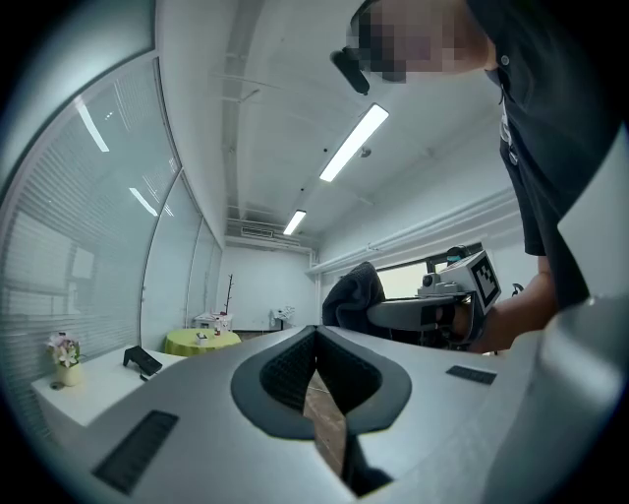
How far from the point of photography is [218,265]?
132.17 inches

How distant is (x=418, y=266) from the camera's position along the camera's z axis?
234.1cm

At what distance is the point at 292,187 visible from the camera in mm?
2921

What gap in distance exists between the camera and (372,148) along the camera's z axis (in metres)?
1.950

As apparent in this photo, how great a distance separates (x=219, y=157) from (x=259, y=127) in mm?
898

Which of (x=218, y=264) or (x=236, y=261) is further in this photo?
(x=236, y=261)

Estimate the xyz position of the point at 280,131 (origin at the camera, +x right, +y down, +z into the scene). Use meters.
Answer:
(-0.498, -1.810, 1.805)

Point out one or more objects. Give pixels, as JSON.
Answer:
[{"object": "phone", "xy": [142, 361]}]

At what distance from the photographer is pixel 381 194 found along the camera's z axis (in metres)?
2.733

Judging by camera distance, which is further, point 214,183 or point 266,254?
point 266,254

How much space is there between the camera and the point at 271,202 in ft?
10.913

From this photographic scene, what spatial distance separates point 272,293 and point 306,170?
318.7 cm

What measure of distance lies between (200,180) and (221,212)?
1.502 meters

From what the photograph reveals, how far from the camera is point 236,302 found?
11.510ft

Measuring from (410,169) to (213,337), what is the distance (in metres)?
3.795

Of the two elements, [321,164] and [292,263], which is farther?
[292,263]

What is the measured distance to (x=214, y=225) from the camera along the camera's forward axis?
2.626 metres

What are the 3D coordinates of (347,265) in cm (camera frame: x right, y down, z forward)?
(80.4, 27.6, 356.2)
